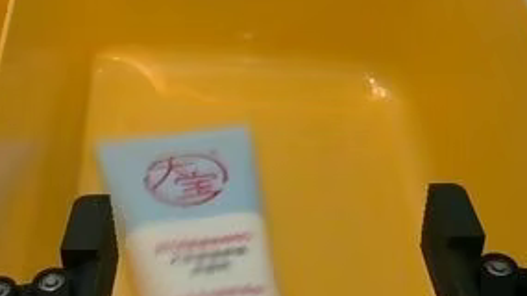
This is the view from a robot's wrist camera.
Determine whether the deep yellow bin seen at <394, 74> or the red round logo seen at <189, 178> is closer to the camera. The red round logo.
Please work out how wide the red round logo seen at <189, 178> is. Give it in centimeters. 3.8cm.
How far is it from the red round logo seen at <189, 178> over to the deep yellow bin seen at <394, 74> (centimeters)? 14.8cm.
